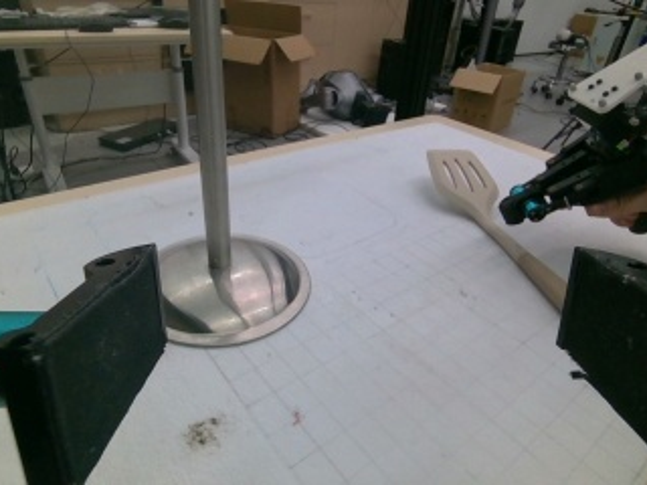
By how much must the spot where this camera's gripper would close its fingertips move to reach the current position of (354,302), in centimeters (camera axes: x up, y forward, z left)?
(-4.2, 24.9, -1.7)

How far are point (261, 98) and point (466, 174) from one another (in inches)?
75.51

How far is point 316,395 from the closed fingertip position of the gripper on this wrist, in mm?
191

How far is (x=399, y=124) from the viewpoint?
782mm

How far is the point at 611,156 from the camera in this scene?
0.37 metres

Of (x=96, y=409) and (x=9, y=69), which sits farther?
(x=9, y=69)

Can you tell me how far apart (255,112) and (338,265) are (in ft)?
6.82

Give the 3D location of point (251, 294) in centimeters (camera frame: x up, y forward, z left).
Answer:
(-4.2, 35.4, 5.8)

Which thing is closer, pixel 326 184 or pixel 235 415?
pixel 235 415

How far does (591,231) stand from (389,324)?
0.997 feet

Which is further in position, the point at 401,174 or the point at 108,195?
the point at 401,174

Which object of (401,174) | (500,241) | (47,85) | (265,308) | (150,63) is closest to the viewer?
(265,308)

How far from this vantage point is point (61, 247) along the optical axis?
0.40m

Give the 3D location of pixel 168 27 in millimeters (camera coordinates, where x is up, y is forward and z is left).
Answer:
(739, 1491, 531)

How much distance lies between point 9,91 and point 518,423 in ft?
8.79

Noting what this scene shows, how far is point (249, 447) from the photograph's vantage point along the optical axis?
0.815ft

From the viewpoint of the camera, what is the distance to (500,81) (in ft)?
8.26

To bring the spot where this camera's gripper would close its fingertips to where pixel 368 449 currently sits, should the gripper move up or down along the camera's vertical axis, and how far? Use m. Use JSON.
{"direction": "down", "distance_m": 0.112}

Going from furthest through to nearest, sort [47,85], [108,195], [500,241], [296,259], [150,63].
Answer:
1. [150,63]
2. [47,85]
3. [108,195]
4. [500,241]
5. [296,259]

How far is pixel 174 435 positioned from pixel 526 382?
0.23 m

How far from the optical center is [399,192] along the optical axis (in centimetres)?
54.4

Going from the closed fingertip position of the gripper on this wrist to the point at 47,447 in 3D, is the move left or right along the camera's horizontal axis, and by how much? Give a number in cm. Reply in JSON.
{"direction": "left", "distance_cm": 4.3}

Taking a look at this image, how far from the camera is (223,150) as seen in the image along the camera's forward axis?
308mm

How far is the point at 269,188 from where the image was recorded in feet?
1.73

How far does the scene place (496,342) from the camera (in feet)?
1.09

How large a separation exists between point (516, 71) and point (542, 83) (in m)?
1.04

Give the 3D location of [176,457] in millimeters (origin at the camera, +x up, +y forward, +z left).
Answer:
(-119, 240, 81)
